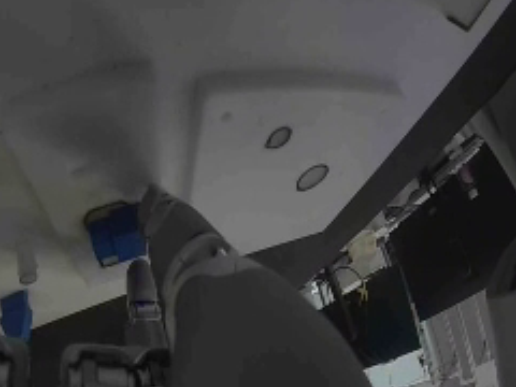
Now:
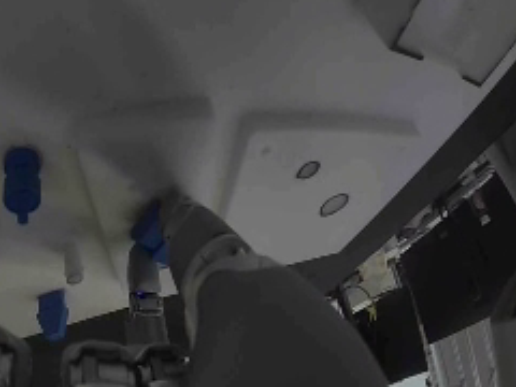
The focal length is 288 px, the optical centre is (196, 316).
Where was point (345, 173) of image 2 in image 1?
[321, 140]
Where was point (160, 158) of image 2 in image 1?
[103, 135]
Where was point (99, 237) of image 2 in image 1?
[50, 230]
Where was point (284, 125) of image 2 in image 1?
[245, 86]
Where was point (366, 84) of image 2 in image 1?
[338, 36]
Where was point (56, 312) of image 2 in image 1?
[20, 315]
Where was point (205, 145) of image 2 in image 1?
[155, 116]
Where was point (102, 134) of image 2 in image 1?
[32, 114]
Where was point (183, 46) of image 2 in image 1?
[113, 2]
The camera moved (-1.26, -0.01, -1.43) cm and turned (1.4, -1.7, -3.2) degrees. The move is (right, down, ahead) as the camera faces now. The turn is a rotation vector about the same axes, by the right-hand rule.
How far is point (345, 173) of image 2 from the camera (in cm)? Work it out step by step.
In image 1: (321, 140)
Lens distortion: too large to triangulate
Depth by eye ≈ 14.2 cm
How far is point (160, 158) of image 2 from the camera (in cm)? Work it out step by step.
In image 1: (103, 135)
Lens distortion: too large to triangulate
Depth by eye ≈ 10.6 cm
